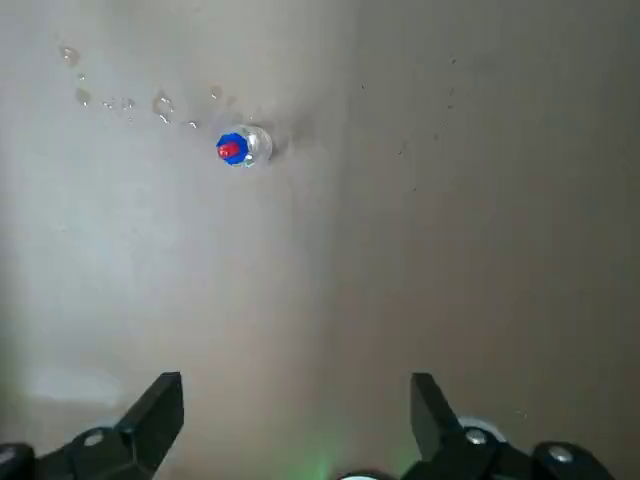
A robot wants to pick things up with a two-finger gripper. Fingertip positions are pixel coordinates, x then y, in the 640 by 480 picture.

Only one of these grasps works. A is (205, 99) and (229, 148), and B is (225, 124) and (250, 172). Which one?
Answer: B

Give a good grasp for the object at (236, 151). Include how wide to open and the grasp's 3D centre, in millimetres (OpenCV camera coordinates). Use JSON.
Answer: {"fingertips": [[236, 122], [244, 173]], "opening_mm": 61, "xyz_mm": [-97, -112, 466]}

